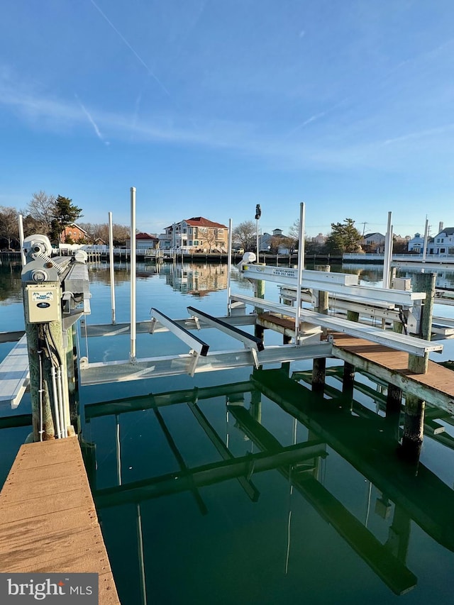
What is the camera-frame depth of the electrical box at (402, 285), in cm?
588.7
